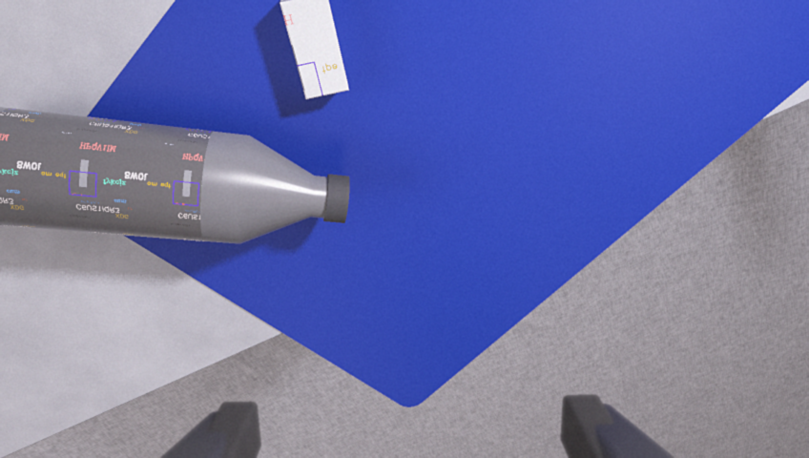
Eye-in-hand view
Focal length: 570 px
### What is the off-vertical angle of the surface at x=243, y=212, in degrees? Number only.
64

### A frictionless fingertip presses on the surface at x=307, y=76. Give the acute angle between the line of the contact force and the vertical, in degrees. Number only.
1

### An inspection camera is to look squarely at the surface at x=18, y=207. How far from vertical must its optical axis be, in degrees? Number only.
13

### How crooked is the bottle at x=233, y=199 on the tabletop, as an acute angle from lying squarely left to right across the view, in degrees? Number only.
10

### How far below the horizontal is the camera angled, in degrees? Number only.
60

